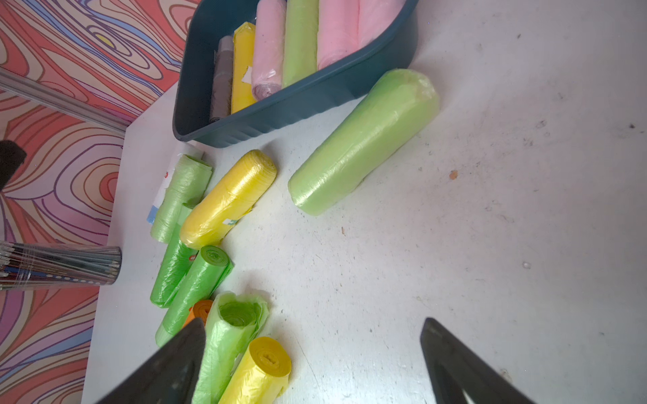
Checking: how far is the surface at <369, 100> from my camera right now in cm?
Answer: 20.5 cm
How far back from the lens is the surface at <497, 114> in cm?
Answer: 18.5 cm
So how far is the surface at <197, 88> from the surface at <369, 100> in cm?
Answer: 32.5 cm
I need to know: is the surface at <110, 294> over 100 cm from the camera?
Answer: No
